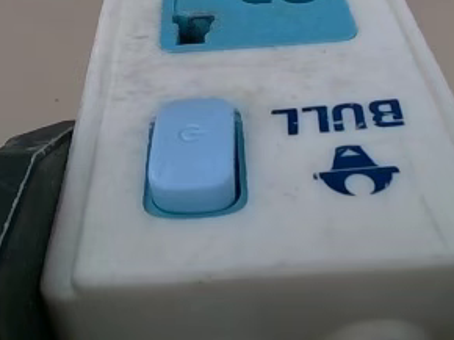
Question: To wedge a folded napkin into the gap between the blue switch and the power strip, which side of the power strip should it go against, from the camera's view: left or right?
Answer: Left.

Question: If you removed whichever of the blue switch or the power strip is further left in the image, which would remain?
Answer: The power strip.

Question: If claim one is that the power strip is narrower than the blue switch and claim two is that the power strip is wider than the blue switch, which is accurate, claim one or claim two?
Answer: Claim two.

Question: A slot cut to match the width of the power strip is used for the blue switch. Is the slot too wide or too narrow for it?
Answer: Too wide.

